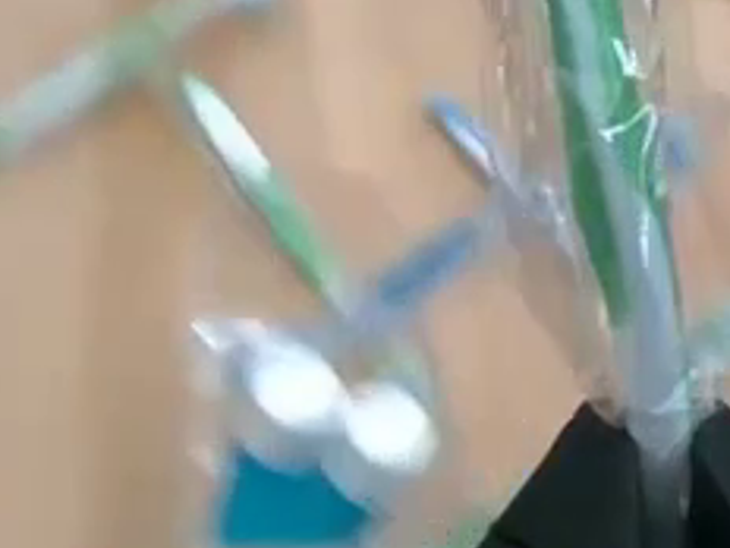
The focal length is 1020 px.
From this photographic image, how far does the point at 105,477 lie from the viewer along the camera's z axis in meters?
0.336

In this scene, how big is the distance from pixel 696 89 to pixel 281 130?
0.856 ft

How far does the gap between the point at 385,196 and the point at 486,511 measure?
14.8cm

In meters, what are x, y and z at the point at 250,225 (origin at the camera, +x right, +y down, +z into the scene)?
(-0.042, -0.019, 0.416)

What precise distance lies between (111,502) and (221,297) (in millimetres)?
89

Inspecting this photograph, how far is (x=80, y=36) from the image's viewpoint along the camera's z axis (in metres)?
0.456

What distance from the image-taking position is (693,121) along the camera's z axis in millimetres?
553

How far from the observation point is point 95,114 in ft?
1.410

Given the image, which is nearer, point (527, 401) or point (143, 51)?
point (527, 401)

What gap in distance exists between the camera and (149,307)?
380 millimetres

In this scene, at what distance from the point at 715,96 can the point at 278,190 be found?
29.0 cm

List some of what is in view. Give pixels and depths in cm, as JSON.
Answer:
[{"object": "wrapped green toothbrush", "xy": [589, 61], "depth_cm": 8.2}]

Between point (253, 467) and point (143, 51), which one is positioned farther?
point (143, 51)

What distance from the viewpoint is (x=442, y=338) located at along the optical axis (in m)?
0.407

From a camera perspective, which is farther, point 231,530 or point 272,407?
point 231,530

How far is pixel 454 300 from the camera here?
42.0 centimetres

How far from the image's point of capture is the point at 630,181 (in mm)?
83

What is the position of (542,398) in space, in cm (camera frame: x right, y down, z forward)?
(7.1, 4.9, 40.0)
